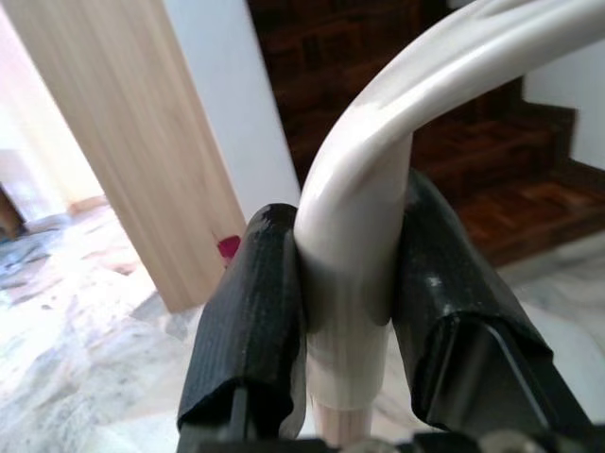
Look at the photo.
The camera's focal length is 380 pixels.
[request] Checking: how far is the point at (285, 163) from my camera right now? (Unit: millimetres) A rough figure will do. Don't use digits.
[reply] Eight hundred sixty millimetres
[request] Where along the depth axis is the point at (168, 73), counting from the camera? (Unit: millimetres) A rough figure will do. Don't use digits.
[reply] One thousand forty-four millimetres
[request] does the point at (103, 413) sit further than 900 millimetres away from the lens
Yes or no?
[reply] Yes
